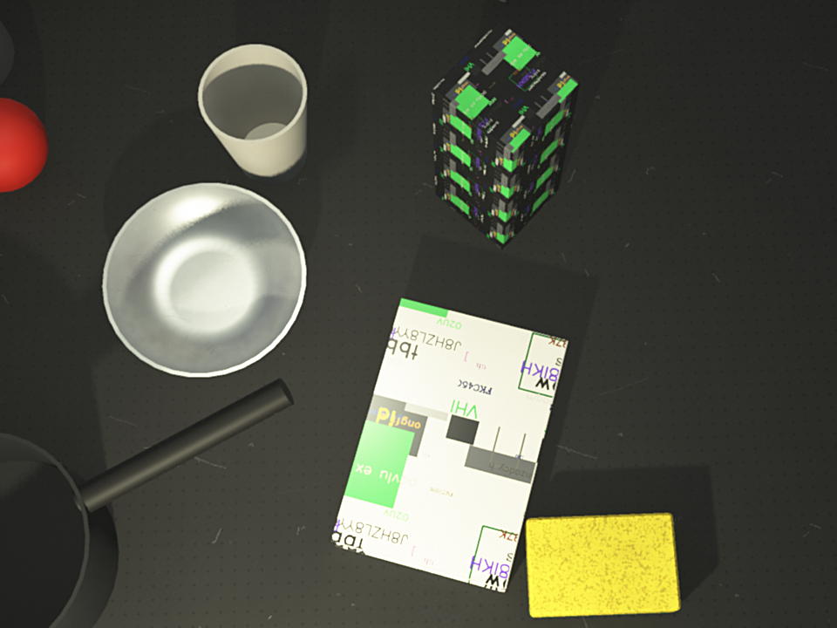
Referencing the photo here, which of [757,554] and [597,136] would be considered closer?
[757,554]

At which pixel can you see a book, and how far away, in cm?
(451, 445), 100.2 cm

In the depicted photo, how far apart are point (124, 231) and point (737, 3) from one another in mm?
564

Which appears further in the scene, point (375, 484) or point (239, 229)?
point (239, 229)

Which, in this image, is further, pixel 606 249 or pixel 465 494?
pixel 606 249

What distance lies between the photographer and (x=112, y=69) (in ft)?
3.733

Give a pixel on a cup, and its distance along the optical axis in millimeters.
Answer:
[258,110], 1093 millimeters

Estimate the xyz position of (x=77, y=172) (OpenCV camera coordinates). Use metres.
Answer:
(-0.292, -0.121, 1.111)

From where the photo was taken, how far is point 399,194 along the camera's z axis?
1097mm

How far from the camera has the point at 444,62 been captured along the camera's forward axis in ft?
3.712

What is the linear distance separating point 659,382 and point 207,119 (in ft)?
1.355

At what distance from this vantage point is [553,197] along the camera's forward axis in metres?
1.093

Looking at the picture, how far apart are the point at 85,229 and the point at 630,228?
45.8cm

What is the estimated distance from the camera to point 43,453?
3.101 ft

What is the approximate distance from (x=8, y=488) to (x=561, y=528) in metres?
0.436

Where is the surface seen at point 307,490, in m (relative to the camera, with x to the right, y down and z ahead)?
(-0.088, 0.140, 1.028)

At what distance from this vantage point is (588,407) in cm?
104.1

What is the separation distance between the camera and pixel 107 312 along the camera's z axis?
1.036m

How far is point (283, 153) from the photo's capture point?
1.032 m
